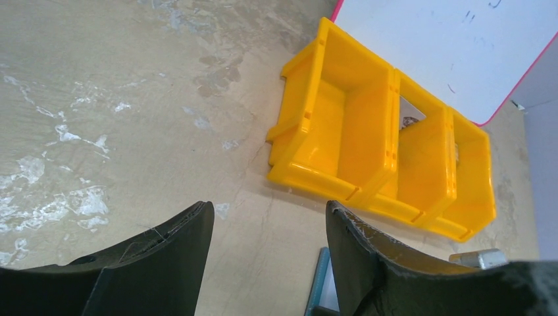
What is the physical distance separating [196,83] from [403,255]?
10.76 inches

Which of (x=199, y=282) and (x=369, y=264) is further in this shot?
(x=199, y=282)

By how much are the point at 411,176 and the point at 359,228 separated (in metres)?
0.349

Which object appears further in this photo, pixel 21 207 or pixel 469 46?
pixel 469 46

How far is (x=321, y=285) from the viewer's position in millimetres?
317

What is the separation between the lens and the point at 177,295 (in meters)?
0.097

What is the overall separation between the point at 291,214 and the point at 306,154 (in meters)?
0.076

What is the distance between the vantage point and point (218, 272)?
26.8cm

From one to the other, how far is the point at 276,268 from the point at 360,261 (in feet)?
0.759

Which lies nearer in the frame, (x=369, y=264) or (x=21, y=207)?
(x=369, y=264)

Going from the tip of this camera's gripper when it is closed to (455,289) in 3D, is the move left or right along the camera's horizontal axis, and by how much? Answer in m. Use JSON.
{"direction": "right", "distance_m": 0.035}

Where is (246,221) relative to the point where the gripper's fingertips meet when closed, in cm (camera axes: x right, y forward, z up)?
(-3.0, 14.5, -3.8)

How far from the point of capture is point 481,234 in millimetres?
536

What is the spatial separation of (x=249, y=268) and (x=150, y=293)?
8.65 inches

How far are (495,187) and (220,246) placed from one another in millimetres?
619

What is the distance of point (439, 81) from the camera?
455 millimetres

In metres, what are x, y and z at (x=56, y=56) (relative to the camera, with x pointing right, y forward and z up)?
(-0.191, 0.235, 0.088)

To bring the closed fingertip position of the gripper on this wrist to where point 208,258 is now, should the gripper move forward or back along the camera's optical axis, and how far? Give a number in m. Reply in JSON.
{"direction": "forward", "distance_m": 0.118}

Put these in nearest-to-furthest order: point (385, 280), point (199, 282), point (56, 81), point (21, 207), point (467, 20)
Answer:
1. point (385, 280)
2. point (199, 282)
3. point (21, 207)
4. point (56, 81)
5. point (467, 20)

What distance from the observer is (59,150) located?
0.223m

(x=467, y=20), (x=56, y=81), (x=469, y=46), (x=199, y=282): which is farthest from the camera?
(x=469, y=46)

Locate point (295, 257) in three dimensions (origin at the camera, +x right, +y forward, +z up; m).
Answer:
(0.014, 0.315, -0.108)

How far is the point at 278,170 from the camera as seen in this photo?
0.281m

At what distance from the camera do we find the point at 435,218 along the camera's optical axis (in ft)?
1.250

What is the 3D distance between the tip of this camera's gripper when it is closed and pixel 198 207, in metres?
0.037

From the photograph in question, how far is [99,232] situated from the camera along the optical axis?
8.88 inches

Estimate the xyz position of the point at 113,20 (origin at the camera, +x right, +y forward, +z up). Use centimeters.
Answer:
(-16.1, 26.5, 13.3)
